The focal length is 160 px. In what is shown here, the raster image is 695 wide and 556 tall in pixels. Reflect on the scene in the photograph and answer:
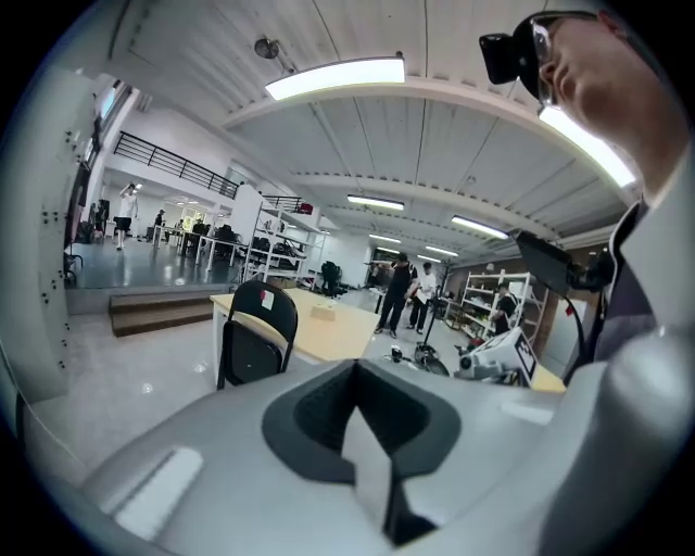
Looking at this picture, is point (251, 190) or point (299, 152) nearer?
point (299, 152)

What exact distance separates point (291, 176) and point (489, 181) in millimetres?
3830

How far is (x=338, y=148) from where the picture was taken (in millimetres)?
2160

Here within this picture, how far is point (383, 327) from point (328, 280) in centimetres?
166.8

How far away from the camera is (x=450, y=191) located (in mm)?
2547

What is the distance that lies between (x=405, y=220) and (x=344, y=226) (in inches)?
76.17

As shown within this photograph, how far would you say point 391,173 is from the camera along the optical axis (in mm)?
2563

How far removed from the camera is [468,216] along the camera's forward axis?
10.171 feet

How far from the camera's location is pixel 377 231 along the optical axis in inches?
210.76

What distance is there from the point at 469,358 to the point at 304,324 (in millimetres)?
894

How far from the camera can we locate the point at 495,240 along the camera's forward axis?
352.7 cm

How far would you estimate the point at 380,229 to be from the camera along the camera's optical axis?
5.336 metres

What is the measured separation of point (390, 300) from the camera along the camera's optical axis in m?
3.090

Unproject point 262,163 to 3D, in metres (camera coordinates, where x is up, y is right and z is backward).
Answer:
(2.198, -1.721, -2.529)

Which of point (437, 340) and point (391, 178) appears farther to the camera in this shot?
point (437, 340)

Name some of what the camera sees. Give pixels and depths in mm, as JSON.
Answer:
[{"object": "chair", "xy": [258, 339], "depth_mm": 687}]

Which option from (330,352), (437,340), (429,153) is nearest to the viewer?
(330,352)

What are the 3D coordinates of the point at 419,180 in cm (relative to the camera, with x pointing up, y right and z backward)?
(173.1, 119.8, -254.4)
